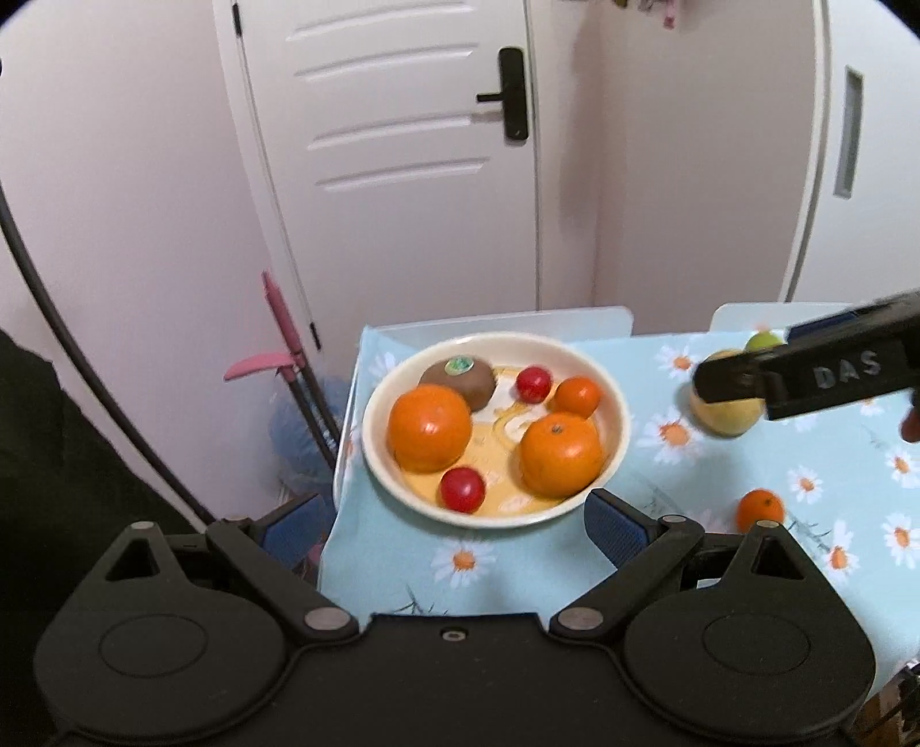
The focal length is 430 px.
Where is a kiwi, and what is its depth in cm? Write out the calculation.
Position in the image: (460, 381)
Edges: (435, 363), (493, 393)
Span in pixels = √((493 - 435)² + (393 - 363)²) = 65 px
True span ≈ 5.3 cm
Distance from the camera = focal length · true span / span in pixels = 430 · 5.3 / 65 = 35.1 cm
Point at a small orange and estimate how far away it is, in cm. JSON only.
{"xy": [759, 510], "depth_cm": 23.0}
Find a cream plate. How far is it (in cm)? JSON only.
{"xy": [494, 340], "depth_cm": 38.7}
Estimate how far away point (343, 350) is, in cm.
146.6
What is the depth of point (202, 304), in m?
0.819
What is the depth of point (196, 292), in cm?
79.9
